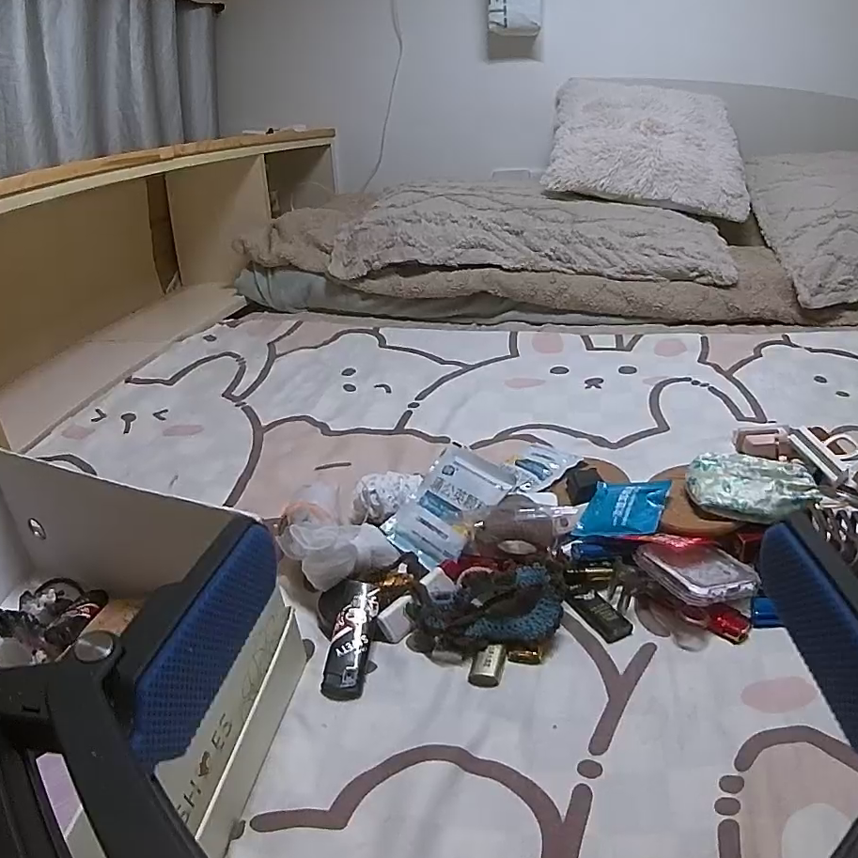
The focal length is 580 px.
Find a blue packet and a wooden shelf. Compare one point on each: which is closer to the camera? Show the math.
Blue packet: pixel (621, 507), depth ≈ 41.8 cm
Wooden shelf: pixel (50, 238), depth ≈ 70.7 cm
Depths: 41.8 < 70.7
Closer to the camera: blue packet
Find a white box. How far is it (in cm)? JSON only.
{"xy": [50, 510], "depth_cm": 29.3}
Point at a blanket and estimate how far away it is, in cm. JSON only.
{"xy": [660, 238], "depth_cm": 92.1}
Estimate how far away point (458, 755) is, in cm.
25.5
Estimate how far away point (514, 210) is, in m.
0.948
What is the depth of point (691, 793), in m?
0.220
